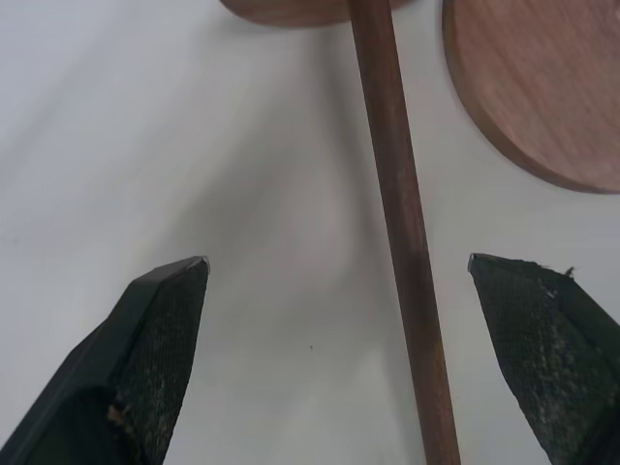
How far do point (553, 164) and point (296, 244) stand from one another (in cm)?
11.0

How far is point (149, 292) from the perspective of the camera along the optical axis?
2.81 inches

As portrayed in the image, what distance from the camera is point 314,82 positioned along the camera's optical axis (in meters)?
0.16

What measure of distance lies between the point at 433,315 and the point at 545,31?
0.416 ft

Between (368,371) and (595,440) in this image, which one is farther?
(368,371)

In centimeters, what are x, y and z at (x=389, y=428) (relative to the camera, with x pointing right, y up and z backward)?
(3.3, -7.9, -15.5)

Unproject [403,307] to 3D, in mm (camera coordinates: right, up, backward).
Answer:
(31, -24, -128)

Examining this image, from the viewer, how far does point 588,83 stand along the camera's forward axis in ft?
0.51

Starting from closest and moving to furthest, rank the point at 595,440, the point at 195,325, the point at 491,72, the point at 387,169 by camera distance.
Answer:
the point at 595,440 < the point at 195,325 < the point at 387,169 < the point at 491,72

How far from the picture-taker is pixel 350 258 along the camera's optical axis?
161 mm

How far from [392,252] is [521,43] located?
0.11 meters

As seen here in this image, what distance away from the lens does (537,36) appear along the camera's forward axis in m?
0.15

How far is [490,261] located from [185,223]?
11.5 centimetres

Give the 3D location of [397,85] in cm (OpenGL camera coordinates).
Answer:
(2.7, 4.6, -11.6)

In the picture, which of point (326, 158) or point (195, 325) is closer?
point (195, 325)

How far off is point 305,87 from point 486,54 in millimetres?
74

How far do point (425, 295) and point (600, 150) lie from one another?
104 millimetres

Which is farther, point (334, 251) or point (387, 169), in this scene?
point (334, 251)

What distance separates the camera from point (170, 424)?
0.07 meters

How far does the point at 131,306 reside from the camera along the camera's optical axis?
68 mm

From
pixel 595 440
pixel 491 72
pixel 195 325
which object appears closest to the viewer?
pixel 595 440

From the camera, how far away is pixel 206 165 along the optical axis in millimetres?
158

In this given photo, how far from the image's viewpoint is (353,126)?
161 millimetres
